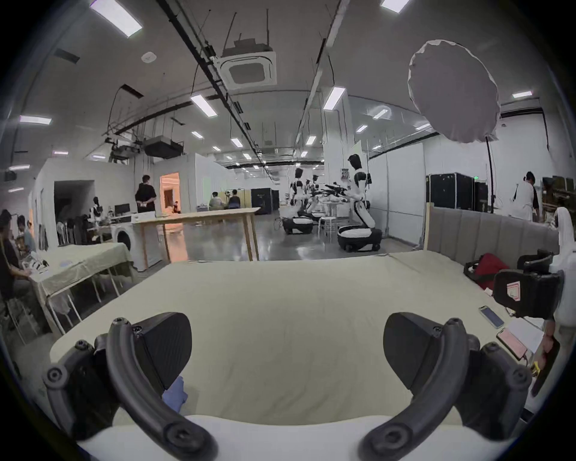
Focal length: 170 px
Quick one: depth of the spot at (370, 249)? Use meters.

2.448 m

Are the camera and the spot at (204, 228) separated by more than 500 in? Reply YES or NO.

NO

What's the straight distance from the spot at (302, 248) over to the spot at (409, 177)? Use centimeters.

229.3 cm

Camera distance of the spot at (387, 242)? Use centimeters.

281.9 cm

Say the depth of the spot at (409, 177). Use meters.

2.410 m

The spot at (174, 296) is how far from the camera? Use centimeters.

65.3 cm

